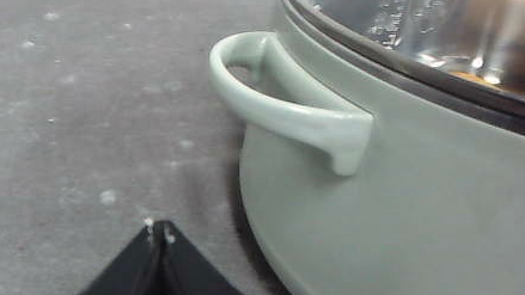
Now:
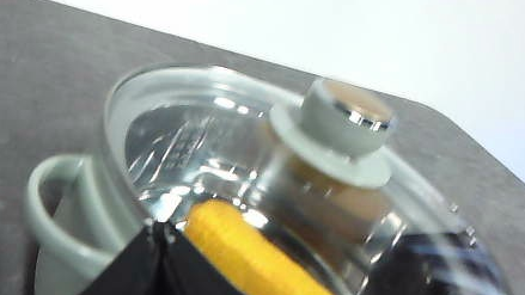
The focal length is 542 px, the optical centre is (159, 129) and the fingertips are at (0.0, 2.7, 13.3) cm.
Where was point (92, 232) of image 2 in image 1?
[300, 100]
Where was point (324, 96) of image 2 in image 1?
out of view
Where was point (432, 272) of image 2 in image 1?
out of view
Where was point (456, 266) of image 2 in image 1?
out of view
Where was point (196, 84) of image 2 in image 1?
out of view
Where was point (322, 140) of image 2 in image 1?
out of view
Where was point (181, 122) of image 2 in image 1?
[376, 0]
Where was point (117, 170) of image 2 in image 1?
[317, 20]
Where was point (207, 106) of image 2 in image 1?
out of view
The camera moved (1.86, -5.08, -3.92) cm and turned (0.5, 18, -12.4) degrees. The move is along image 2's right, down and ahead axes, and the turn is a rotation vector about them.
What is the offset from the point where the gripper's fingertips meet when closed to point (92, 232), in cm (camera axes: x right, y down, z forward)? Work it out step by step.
In image 1: (300, 100)
Lens distortion: small
Corrected for the turn = (300, 100) rotated by (-0.5, -18, 12.4) degrees = (130, 117)
Shift in y = 117 - 232 = -115 px
Pixels from centre = 117 - 129 = -12 px
Depth = (focal length × move down - pixels from centre × move ahead) / shift = (542 × (-5.08) - (-12) × (-3.92)) / (-115) = (-2753.36 - 47.04) / (-115) = -2800.4 / (-115) = 24.4 cm
Right of the camera = (x - centre x) × depth / focal length = (92 - 159) × 24.4 / 542 = -3.0 cm
Down from the camera = (y - centre y) × depth / focal length = (232 - 129) × 24.4 / 542 = 4.6 cm
From the fingertips = (right, down, depth) - fingertips = (-3.0, 4.6, 24.4) - (0.0, 2.7, 13.3) = (-3.0, 1.9, 11.1) cm
Is that point where the fingertips would close? no
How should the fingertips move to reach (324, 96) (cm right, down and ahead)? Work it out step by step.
In image 1: out of view, so can't triangulate
Depth ≈ 27.2 cm
Right of the camera = (x - centre x) × depth / focal length = (324 - 159) × 27.2 / 542 = 8.3 cm
Down from the camera = (y - centre y) × depth / focal length = (96 - 129) × 27.2 / 542 = -1.7 cm
From the fingertips = (right, down, depth) - fingertips = (8.3, -1.7, 27.2) - (0.0, 2.7, 13.3) = (8.3, -4.4, 13.9) cm
Is that point where the fingertips would close? no
